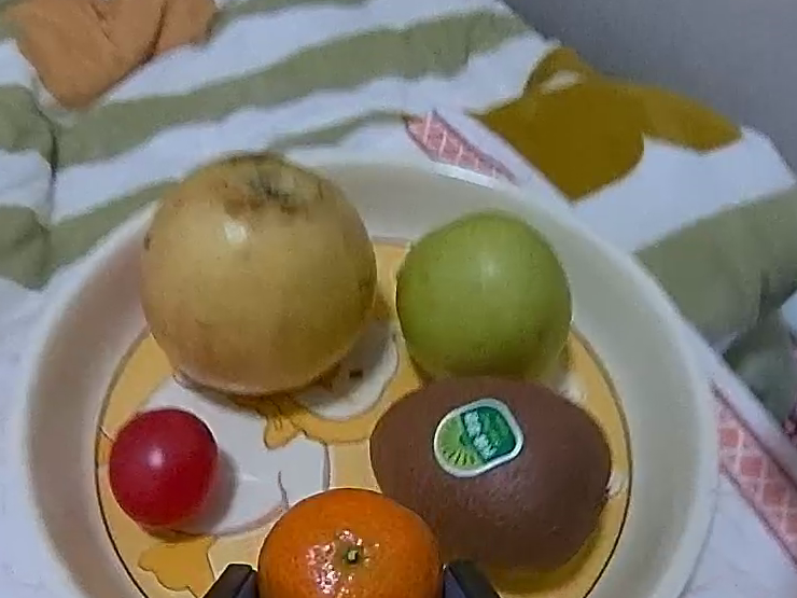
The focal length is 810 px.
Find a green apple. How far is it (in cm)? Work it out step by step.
Pixel: (484, 294)
Opposite edges: (395, 295), (571, 295)
Size in the image = 571 − 395 = 176 px
True size ≈ 5.1 cm
Distance from the camera = focal length × true size ÷ size in the image = 810 × 5.1 ÷ 176 = 23.5 cm
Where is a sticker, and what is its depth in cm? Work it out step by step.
Pixel: (479, 439)
Opposite edges: (435, 456), (516, 419)
Size in the image = √((516 − 435)² + (456 − 419)²) = 89 px
True size ≈ 2.2 cm
Distance from the camera = focal length × true size ÷ size in the image = 810 × 2.2 ÷ 89 = 20.0 cm
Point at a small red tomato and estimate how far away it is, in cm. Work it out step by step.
Pixel: (163, 466)
Opposite edges: (163, 408), (163, 532)
Size in the image = 532 − 408 = 124 px
True size ≈ 3.3 cm
Distance from the camera = focal length × true size ÷ size in the image = 810 × 3.3 ÷ 124 = 21.6 cm
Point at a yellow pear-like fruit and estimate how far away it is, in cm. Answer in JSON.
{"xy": [256, 273], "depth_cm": 21.1}
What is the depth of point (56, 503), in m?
0.20
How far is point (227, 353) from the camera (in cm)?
22.1
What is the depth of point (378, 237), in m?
0.28
